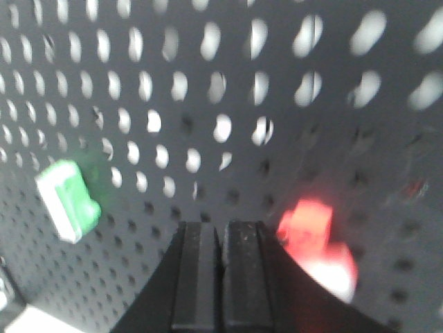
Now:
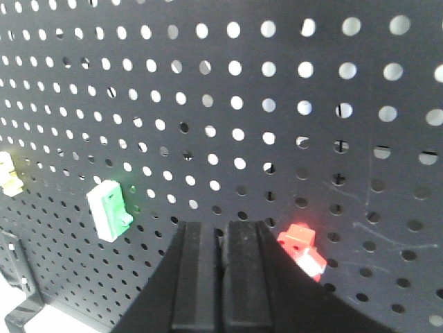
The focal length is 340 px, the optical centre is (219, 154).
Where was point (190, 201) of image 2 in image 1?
[166, 181]
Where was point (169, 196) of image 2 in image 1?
[139, 177]
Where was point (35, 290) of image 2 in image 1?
[14, 290]
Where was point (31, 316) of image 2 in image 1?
[12, 318]
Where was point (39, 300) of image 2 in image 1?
[19, 300]
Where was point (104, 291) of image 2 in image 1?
[83, 291]
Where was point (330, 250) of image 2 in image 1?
[354, 232]
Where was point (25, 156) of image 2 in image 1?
out of view
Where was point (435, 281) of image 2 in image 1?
out of view
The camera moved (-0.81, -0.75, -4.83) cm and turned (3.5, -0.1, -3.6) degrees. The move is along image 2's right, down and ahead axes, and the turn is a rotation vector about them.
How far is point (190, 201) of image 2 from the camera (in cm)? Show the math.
Match in image 1: (166, 181)
Lens distortion: small
With the camera's turn undone = (166, 181) rotated by (-3.5, 0.1, 3.6) degrees = (164, 199)
Parallax in x = 164 − 190 = -26 px
Pixels from centre = 164 − 219 = -55 px
Depth = (focal length × move right − pixels from centre × move ahead) ÷ parallax = (340 × (-0.81) − (-55) × (-4.83)) ÷ (-26) = (-275.4 − 265.65) ÷ (-26) = -541.05 ÷ (-26) = 20.8 cm
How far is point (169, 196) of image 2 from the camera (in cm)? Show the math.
Match in image 1: (139, 177)
Lens distortion: small
With the camera's turn undone = (139, 177) rotated by (-3.5, 0.1, 3.6) degrees = (137, 193)
Parallax in x = 137 − 169 = -32 px
Pixels from centre = 137 − 219 = -82 px
Depth = (focal length × move right − pixels from centre × move ahead) ÷ parallax = (340 × (-0.81) − (-82) × (-4.83)) ÷ (-32) = (-275.4 − 396.06) ÷ (-32) = -671.46 ÷ (-32) = 21.0 cm
